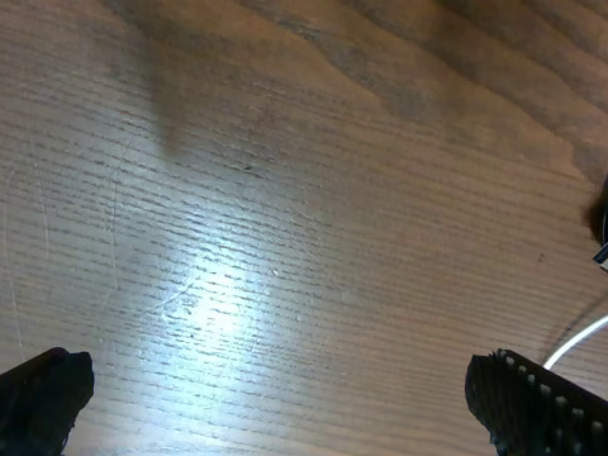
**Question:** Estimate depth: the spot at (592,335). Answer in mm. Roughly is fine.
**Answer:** 209 millimeters

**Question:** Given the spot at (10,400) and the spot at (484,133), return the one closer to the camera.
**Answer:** the spot at (10,400)

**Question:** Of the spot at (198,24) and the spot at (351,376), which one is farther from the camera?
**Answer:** the spot at (351,376)

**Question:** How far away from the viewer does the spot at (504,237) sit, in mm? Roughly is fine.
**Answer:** 176 millimeters

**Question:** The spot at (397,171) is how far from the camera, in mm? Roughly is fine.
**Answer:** 157 millimeters

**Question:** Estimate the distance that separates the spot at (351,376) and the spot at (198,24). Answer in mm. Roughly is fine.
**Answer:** 164 millimeters

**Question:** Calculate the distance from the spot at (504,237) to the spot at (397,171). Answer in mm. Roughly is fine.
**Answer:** 59 millimeters

